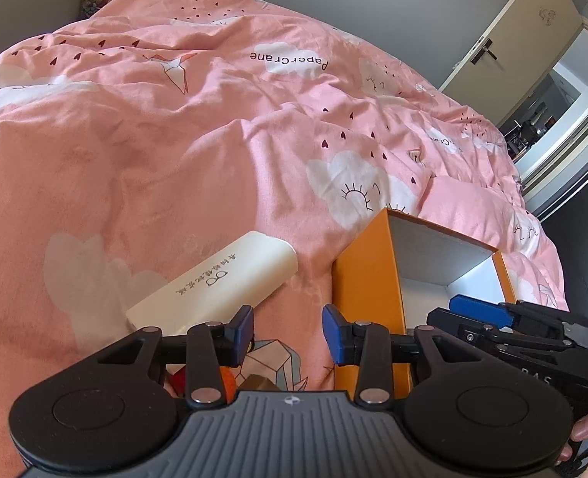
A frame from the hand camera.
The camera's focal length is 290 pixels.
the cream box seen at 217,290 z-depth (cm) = 22.7
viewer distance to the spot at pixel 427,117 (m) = 0.820
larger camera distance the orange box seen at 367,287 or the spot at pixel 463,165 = spot at pixel 463,165
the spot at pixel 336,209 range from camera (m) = 0.376
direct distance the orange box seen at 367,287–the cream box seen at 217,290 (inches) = 5.6
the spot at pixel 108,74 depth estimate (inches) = 10.9
